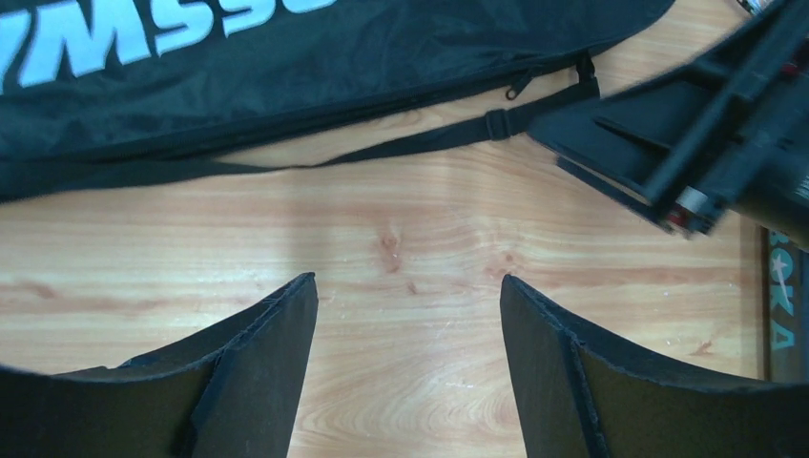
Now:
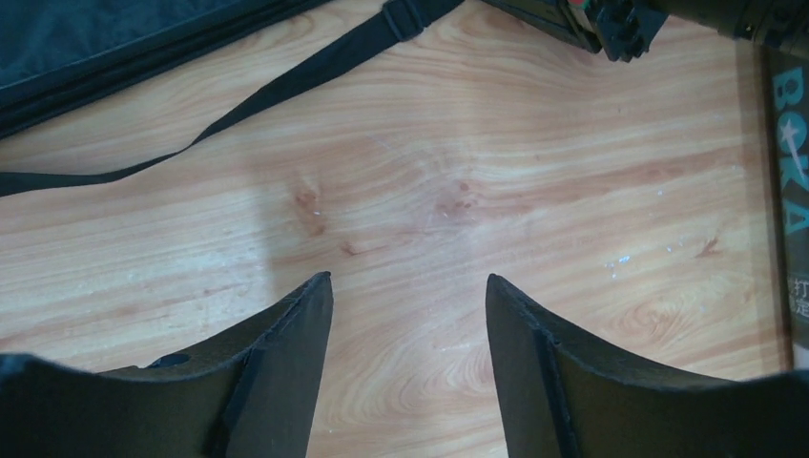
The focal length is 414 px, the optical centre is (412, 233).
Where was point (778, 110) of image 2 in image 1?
[772, 245]
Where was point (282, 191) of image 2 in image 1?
[372, 233]
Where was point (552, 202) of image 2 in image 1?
[576, 284]
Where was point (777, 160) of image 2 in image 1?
[768, 286]
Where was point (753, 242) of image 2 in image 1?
[742, 352]
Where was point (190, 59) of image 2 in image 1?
[331, 127]
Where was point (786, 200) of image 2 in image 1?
[773, 321]
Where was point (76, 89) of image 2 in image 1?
[252, 135]
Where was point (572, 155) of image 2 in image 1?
[598, 249]
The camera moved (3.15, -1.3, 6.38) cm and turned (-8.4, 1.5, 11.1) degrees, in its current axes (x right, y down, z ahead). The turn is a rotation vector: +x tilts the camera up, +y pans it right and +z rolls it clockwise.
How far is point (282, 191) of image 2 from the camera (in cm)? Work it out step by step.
Match in image 1: (372, 233)
Lens distortion: small
With the camera's turn undone = (372, 233) rotated by (8.4, -1.5, -11.1) degrees = (355, 181)
Disparity in x = 355 - 282 = 73 px
Pixels from centre = 355 - 412 = -57 px
Depth = (focal length · move right - pixels from centre · move ahead) / disparity = (414 · 3.15 - (-57) · 6.38) / 73 = (1304.1 - (-363.66)) / 73 = 1667.76 / 73 = 22.8 cm
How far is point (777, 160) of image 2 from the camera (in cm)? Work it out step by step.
Match in image 1: (768, 286)
Lens distortion: small
With the camera's turn undone = (768, 286) rotated by (8.4, -1.5, -11.1) degrees = (749, 158)
Disparity in x = 749 - 777 = -28 px
Pixels from centre = 749 - 412 = 337 px
Depth = (focal length · move right - pixels from centre · move ahead) / disparity = (414 · 3.15 - 337 · 6.38) / (-28) = (1304.1 - 2150.06) / (-28) = -845.96 / (-28) = 30.2 cm
